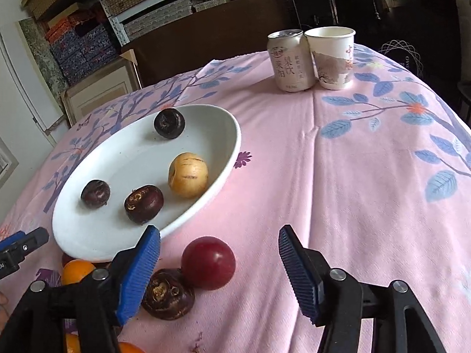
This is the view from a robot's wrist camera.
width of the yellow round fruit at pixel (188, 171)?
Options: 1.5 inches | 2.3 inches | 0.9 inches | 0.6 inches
1.5 inches
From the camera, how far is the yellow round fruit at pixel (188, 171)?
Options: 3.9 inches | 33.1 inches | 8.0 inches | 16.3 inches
8.0 inches
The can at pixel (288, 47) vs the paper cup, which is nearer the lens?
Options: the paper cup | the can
the paper cup
